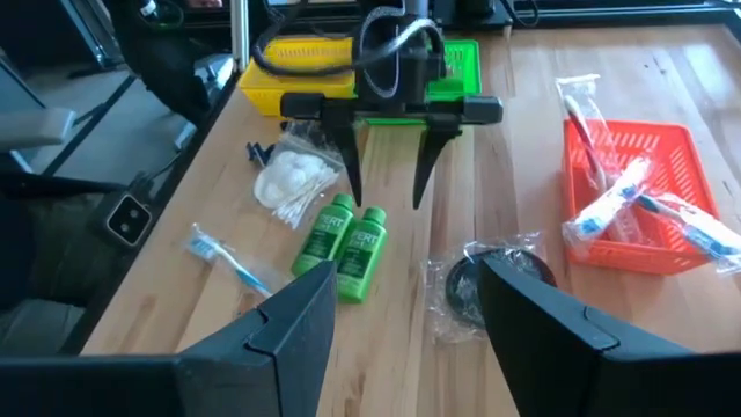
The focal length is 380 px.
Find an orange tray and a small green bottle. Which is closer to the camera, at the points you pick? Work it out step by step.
Orange tray: at (667, 258), depth ≈ 29.8 cm
Small green bottle: at (361, 250), depth ≈ 35.4 cm
Depths: 29.8 < 35.4
Closer: orange tray
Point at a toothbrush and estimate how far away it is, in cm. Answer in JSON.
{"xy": [204, 244], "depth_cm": 38.7}
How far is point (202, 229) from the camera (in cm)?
41.4
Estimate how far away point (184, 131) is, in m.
1.783
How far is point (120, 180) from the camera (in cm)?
165.3
